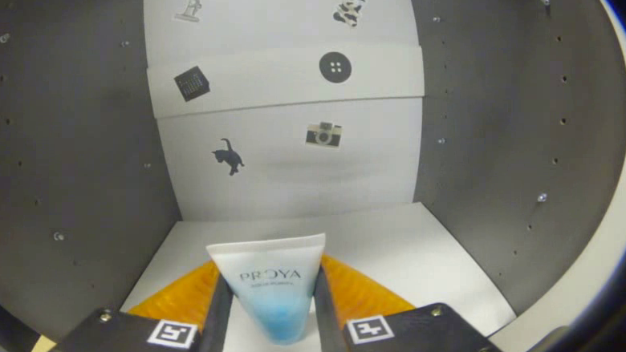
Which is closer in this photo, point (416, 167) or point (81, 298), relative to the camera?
point (81, 298)

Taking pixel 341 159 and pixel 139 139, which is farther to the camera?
pixel 341 159

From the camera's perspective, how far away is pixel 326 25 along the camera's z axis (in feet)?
0.85

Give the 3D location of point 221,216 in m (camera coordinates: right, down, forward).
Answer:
(-0.126, 0.068, 0.348)

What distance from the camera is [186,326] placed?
2.62 inches

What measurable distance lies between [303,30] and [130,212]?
0.30 meters

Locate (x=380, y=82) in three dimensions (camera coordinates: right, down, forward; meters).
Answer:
(0.086, -0.127, 0.295)

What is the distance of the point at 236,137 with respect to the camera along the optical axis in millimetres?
303

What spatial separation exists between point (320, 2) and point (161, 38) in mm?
201

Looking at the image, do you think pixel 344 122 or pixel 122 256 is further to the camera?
pixel 344 122

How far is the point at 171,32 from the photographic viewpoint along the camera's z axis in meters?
0.24

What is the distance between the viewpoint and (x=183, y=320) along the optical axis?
0.246ft

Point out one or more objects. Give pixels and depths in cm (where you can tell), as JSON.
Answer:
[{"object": "open cabinet", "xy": [27, 120]}, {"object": "white back panel", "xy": [283, 88], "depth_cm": 28.6}, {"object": "white tube", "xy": [274, 285], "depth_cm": 11.7}]

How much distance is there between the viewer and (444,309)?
0.08 metres

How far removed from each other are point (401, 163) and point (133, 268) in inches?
13.88

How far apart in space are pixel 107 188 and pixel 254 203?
0.637 ft

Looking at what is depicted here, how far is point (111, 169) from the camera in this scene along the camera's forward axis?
0.19 metres

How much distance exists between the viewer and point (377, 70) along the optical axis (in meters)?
0.29
